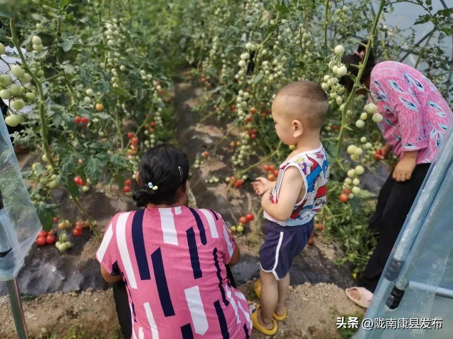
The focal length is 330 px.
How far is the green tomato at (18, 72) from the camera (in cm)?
139.4
